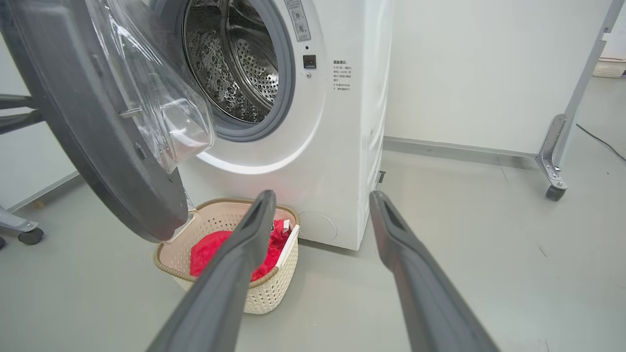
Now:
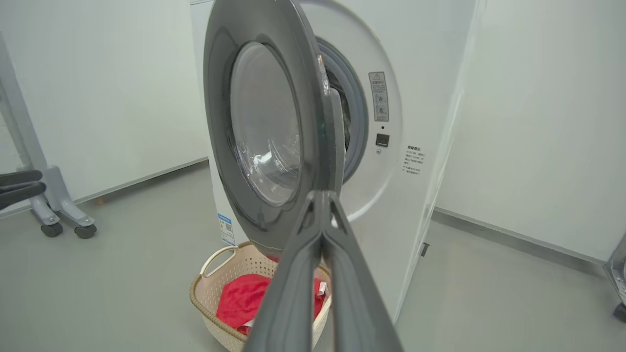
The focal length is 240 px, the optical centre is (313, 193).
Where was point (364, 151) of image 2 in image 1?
[295, 78]
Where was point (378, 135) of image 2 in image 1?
[304, 57]
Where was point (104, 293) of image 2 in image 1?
[70, 289]
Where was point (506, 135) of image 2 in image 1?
[438, 49]
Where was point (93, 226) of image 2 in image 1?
[38, 229]
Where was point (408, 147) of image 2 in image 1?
[334, 63]
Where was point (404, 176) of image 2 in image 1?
[336, 95]
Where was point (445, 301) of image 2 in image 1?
[403, 216]
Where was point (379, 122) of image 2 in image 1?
[302, 43]
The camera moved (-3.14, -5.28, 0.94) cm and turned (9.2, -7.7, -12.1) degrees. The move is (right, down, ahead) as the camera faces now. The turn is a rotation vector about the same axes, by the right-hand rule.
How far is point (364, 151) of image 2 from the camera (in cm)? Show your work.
In image 1: (295, 78)
Lens distortion: small
Without the rotation = (295, 78) rotated by (-9.2, 7.7, 12.1) degrees = (347, 124)
Disparity in y = 124 − 151 = -27 px
Pixels from centre = 124 − 193 = -69 px
Depth = (focal length × move down − pixels from centre × move ahead) / disparity = (240 × (-5.28) − (-69) × 0.94) / (-27) = (-1267.2 − (-64.86)) / (-27) = -1202.34 / (-27) = 44.5 cm
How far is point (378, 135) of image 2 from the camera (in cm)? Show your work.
In image 1: (304, 57)
Lens distortion: small
Without the rotation = (304, 57) rotated by (-9.2, 7.7, 12.1) degrees = (359, 107)
Disparity in y = 107 − 135 = -28 px
Pixels from centre = 107 − 193 = -86 px
Depth = (focal length × move down − pixels from centre × move ahead) / disparity = (240 × (-5.28) − (-86) × 0.94) / (-28) = (-1267.2 − (-80.84)) / (-28) = -1186.36 / (-28) = 42.4 cm
